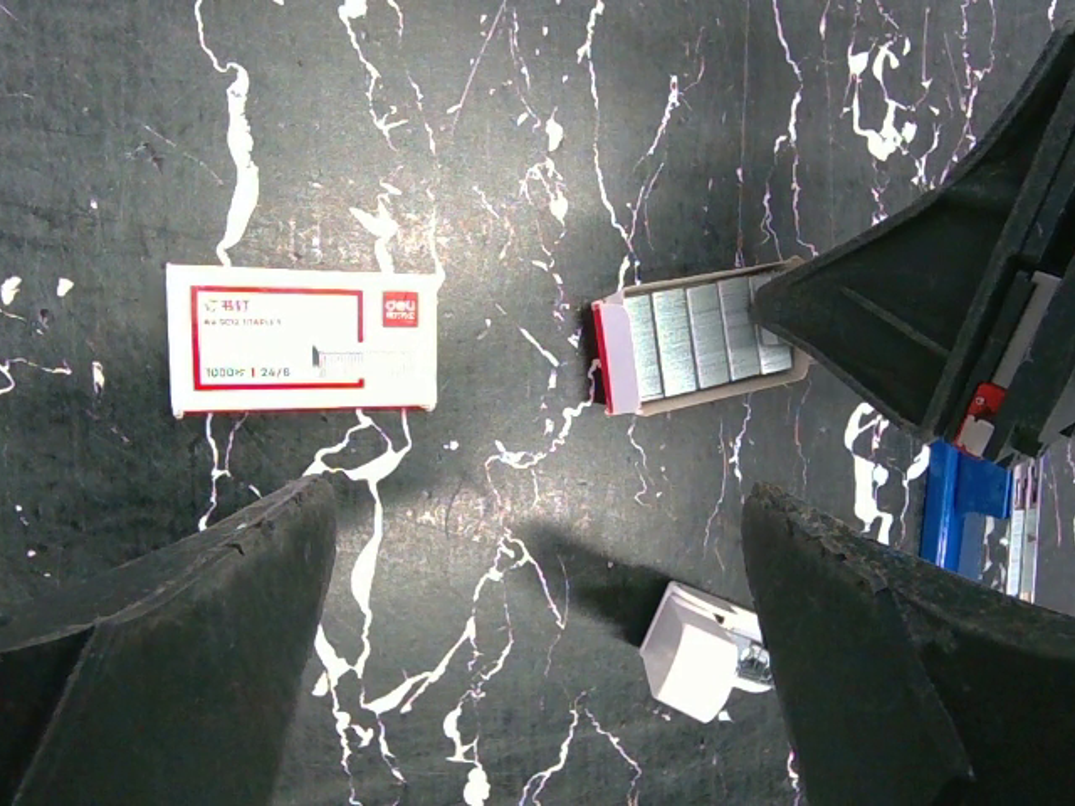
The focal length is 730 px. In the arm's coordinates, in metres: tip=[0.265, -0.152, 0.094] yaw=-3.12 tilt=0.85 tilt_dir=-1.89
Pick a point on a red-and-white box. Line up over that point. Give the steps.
Red-and-white box: pixel (296, 340)
Where the gripper would land: (444, 444)
Error right in the image ≈ -0.043 m
Error up in the image ≈ 0.031 m
Image right, in the arm's axes = (cos(yaw), sin(yaw)) = (cos(-3.12), sin(-3.12)) = (-1.000, -0.022)
Image up, in the arm's axes = (-sin(yaw), cos(yaw)) = (0.022, -1.000)
Move = error right × image right + error up × image up = -0.043 × (-1.000, -0.022) + 0.031 × (0.022, -1.000) = (0.044, -0.030) m
New position = tip + move = (0.265, -0.152) + (0.044, -0.030) = (0.309, -0.182) m
Distance to move = √(0.044² + (-0.030)²) = 0.053 m
Lined up already (within 0.02 m)? 0.053 ≥ 0.02, so no
